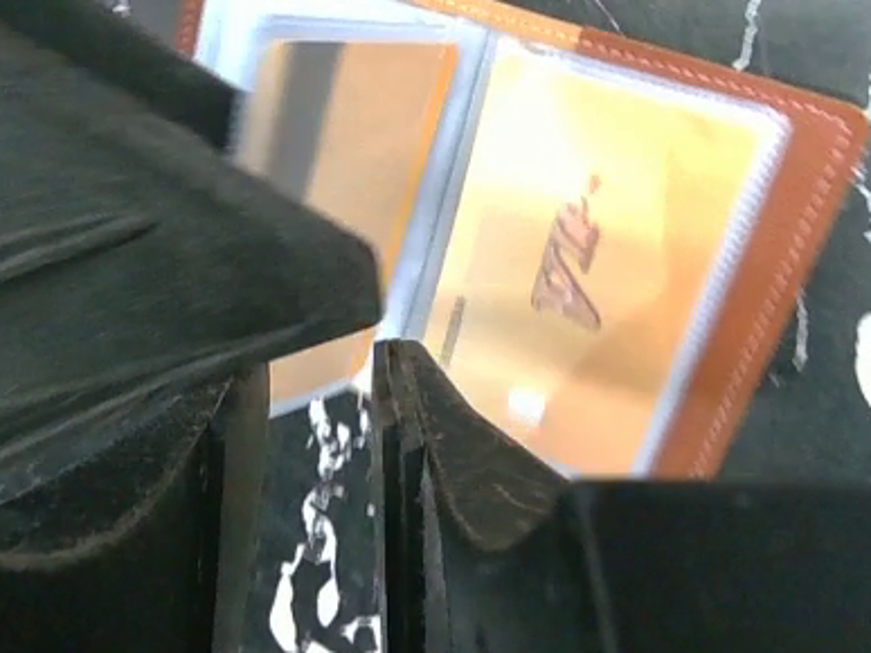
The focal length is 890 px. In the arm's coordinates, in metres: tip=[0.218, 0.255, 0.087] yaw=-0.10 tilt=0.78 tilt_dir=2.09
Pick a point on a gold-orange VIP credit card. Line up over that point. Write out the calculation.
Gold-orange VIP credit card: at (597, 219)
Going straight down, the gripper lands at: (461, 266)
Gap right in the picture ~ 0.031 m
Gap up in the picture ~ 0.015 m
Picture right, in the arm's axes = (cos(yaw), sin(yaw)) = (cos(-0.10), sin(-0.10)) = (0.995, -0.100)
Picture up, in the arm's axes = (-sin(yaw), cos(yaw)) = (0.100, 0.995)
Move = gap right * picture right + gap up * picture up = 0.031 * (0.995, -0.100) + 0.015 * (0.100, 0.995) = (0.032, 0.012) m
Target = tip + move = (0.218, 0.255) + (0.032, 0.012) = (0.250, 0.267) m
Length of the move = sqrt(0.032**2 + 0.012**2) = 0.034 m
Lined up to begin with (within 0.02 m)? 0.034 >= 0.02, so no
